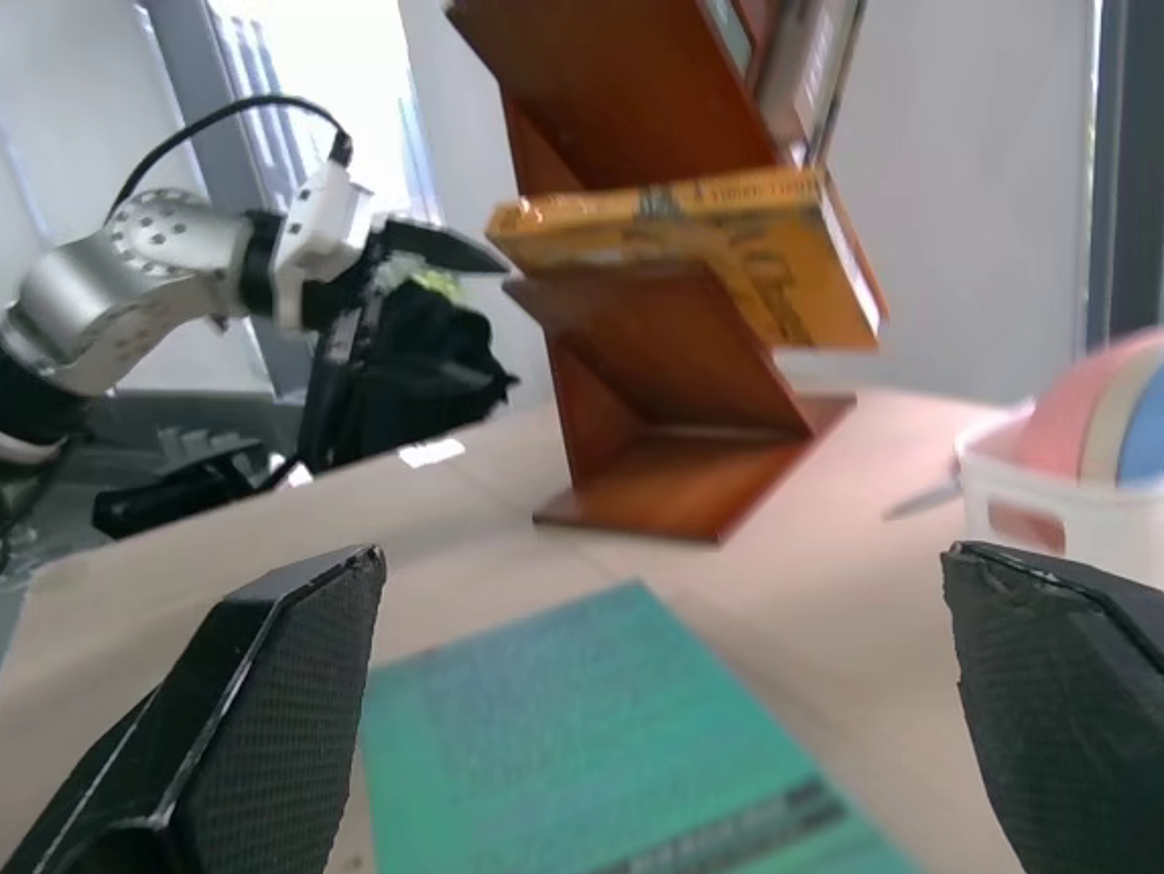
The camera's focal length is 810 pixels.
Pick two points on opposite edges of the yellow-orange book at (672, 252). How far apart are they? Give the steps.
True size ≈ 22.1 cm
Edge pixels: (498, 247), (863, 259)
Apparent size = √((863 − 498)² + (259 − 247)²) = 365 px
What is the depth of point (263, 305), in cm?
44.3
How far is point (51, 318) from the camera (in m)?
0.40
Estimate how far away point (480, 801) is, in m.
0.31
